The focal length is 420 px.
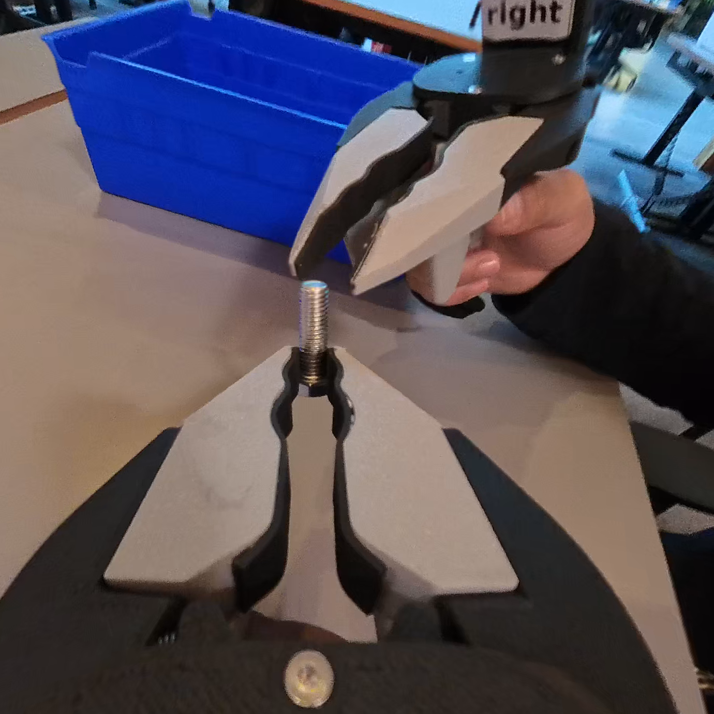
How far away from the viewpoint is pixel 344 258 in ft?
1.156

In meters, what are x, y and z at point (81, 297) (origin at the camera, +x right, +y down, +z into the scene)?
(-0.180, -0.038, 0.256)

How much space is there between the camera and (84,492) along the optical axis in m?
0.176

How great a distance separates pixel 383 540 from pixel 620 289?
291 mm

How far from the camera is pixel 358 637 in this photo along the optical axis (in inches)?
6.61

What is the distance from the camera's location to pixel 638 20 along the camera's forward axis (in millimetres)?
4931

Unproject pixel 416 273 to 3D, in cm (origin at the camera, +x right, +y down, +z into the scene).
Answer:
(3.1, -4.5, 24.3)

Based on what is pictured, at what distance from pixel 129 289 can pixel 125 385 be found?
0.084 meters

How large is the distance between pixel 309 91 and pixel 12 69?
1.142 feet

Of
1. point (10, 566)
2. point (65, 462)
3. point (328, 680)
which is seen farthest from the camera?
point (65, 462)

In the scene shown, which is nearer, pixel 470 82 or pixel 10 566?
pixel 10 566

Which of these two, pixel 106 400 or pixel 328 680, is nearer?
pixel 328 680

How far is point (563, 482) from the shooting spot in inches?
10.08

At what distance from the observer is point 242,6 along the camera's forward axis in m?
1.925

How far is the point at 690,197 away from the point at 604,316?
2887 millimetres

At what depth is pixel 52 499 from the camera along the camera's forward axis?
6.68 inches

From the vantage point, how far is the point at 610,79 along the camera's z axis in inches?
209.06

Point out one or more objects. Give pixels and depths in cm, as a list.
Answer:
- grey desk (32, 348): 22.0 cm
- threaded bolt (312, 316): 13.0 cm
